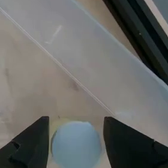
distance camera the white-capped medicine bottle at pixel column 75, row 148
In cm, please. 9.3
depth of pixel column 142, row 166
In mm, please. 69
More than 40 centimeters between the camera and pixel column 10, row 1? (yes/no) no
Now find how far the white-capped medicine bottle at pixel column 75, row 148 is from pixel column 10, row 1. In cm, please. 14.2
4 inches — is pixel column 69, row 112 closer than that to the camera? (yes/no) no
